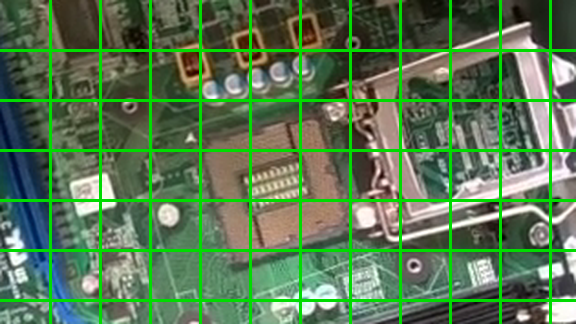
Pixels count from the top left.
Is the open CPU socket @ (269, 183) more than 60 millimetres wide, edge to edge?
no

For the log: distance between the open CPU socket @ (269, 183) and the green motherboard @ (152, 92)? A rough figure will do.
48 millimetres

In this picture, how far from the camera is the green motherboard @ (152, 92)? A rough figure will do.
234 millimetres

